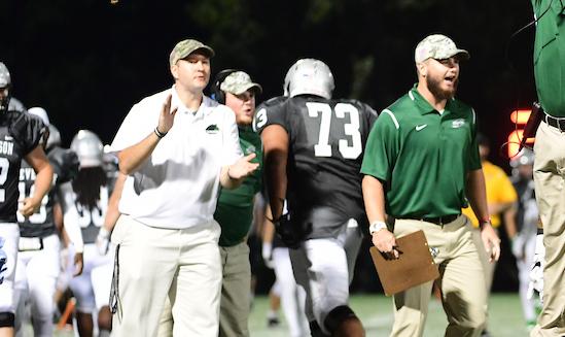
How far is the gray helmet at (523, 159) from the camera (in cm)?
3271.9
